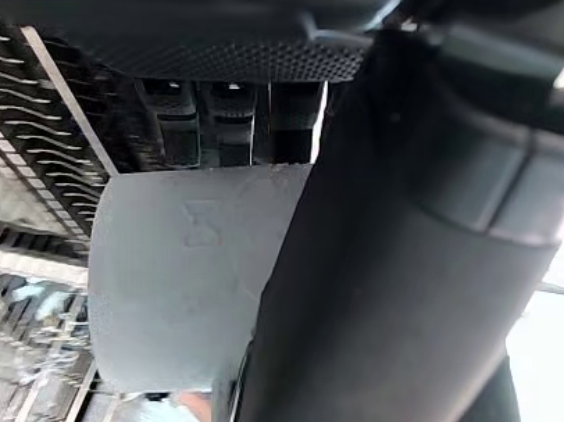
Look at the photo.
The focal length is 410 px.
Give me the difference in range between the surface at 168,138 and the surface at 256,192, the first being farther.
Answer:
4.7 cm
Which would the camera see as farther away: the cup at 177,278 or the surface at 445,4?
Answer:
the cup at 177,278
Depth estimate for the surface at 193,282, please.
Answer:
9.5 cm
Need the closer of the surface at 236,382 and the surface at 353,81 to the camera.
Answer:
the surface at 353,81
